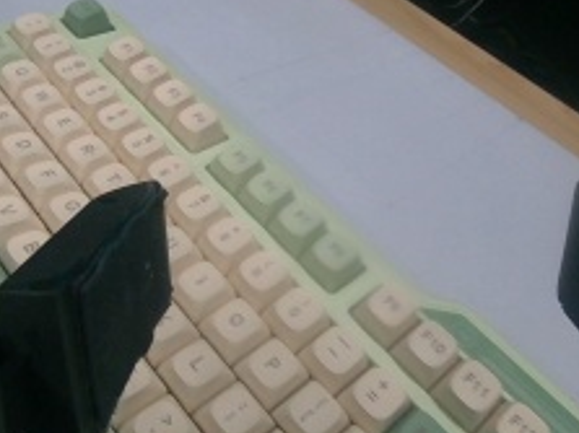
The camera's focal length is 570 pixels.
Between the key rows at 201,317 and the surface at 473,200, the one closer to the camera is the key rows at 201,317.
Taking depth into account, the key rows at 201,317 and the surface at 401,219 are 5.2 inches apart.
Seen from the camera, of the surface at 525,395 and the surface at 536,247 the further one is the surface at 536,247.
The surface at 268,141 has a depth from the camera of 11.9 inches.
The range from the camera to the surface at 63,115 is 9.2 inches.
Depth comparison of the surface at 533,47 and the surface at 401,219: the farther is the surface at 533,47.
